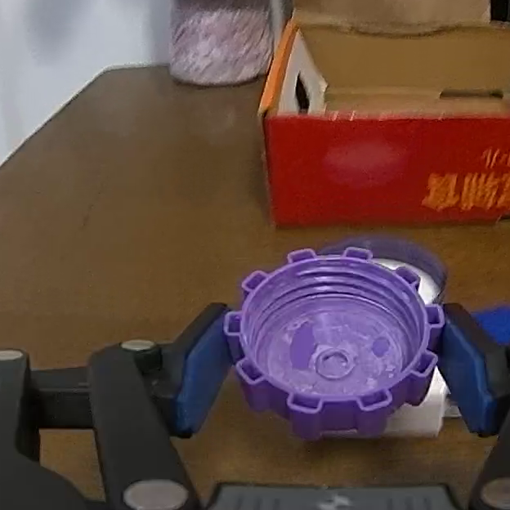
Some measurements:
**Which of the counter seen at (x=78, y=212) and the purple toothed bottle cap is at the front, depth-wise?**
purple toothed bottle cap

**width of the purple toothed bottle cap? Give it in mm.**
48

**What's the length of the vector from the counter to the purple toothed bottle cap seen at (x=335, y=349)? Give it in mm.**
276

